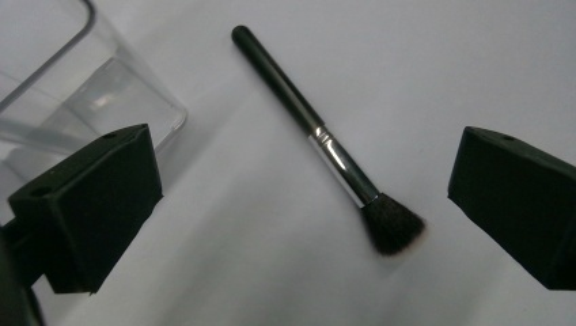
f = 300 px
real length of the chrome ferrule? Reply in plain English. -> close to 4.7 centimeters
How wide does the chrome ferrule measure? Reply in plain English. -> Roughly 1.3 centimeters.
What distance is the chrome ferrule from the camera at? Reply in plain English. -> The chrome ferrule sits about 15.6 centimeters away.
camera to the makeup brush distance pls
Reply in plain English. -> Maybe 15.5 centimeters.
